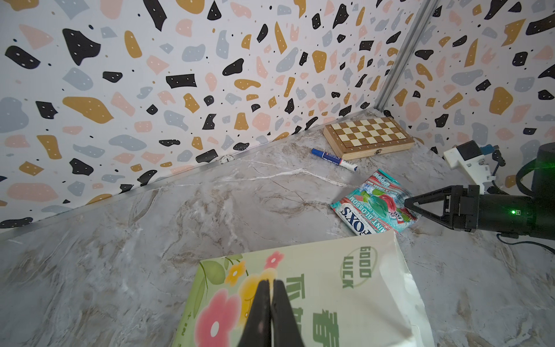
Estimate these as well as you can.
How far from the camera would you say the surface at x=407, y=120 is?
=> The distance from the camera to the surface at x=407, y=120 is 69.9 centimeters.
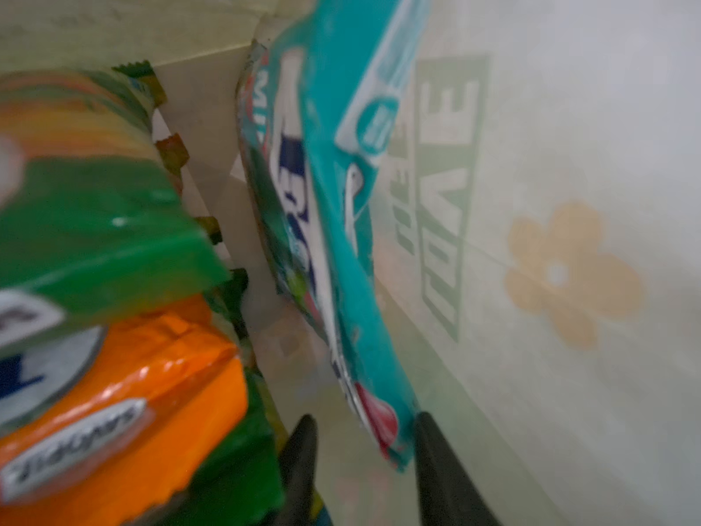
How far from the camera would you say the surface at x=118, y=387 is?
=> The distance from the camera to the surface at x=118, y=387 is 6.3 centimeters.
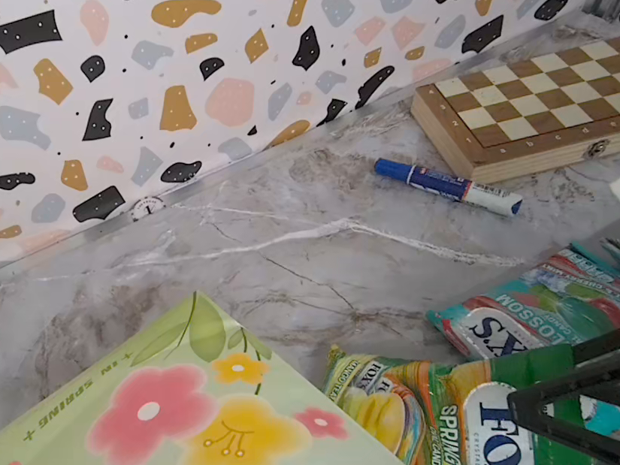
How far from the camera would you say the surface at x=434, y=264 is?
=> The distance from the camera to the surface at x=434, y=264 is 50.4 centimeters.
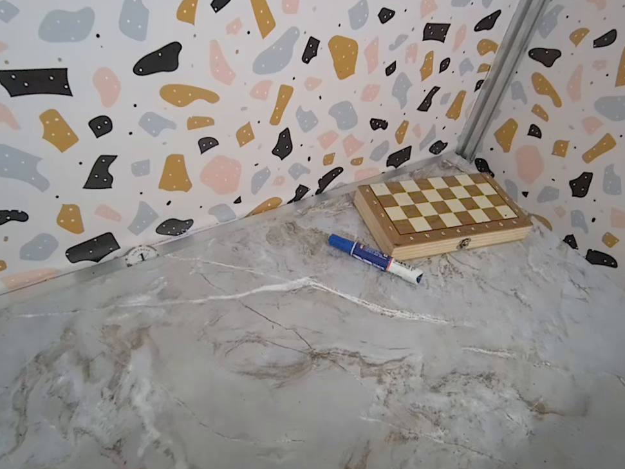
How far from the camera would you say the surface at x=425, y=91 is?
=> The distance from the camera to the surface at x=425, y=91 is 69.3 centimeters.
